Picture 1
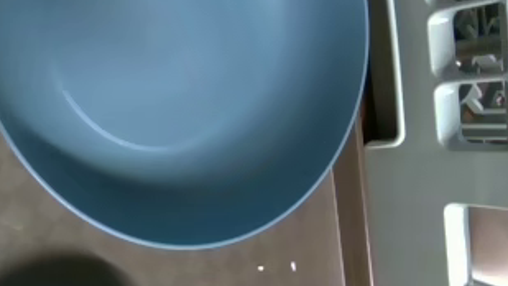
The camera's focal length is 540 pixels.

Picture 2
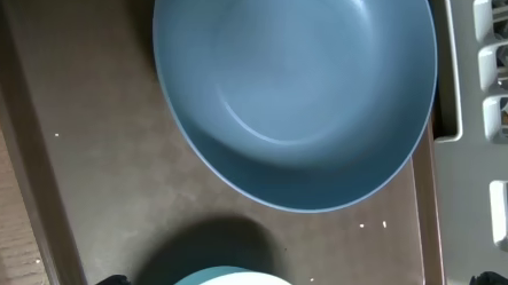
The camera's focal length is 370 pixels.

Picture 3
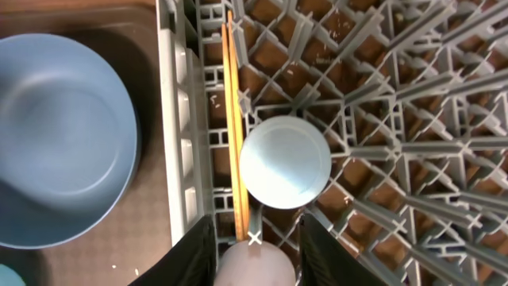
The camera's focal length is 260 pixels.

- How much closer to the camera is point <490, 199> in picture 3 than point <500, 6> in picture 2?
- 3.7 cm.
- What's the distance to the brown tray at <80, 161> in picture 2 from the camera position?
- 23.1 cm.
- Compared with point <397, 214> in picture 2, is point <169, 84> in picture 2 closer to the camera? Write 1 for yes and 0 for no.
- 1
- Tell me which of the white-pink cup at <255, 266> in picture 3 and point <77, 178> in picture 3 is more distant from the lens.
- Point <77, 178> in picture 3.
